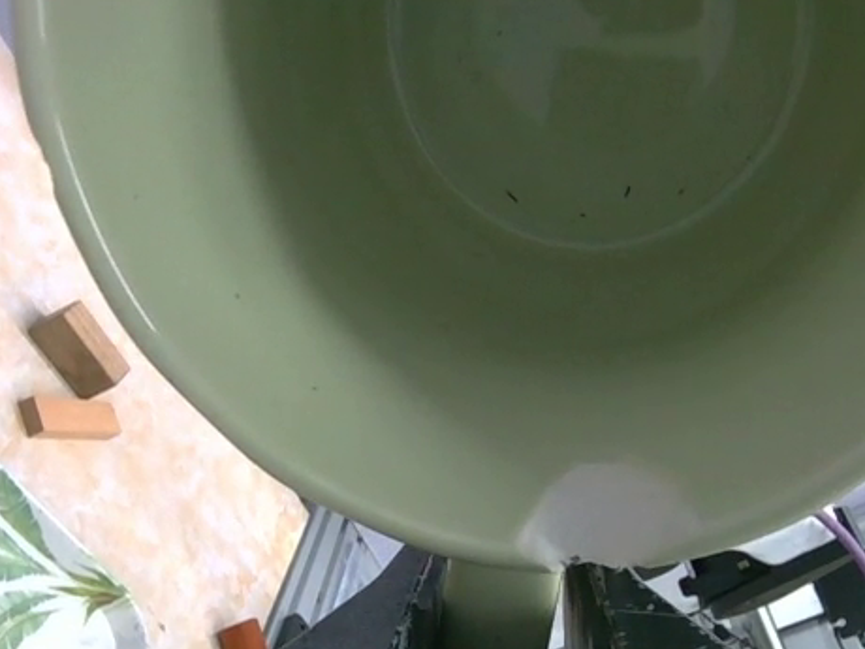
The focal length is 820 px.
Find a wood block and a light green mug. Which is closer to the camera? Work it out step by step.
Wood block: at (66, 333), depth ≈ 55.0 cm
Light green mug: at (576, 249), depth ≈ 13.4 cm
Compare the depths: 13.4 < 55.0
Closer to the camera: light green mug
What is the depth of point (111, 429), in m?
0.575
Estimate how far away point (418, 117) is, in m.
0.136
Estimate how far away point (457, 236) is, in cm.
13.3
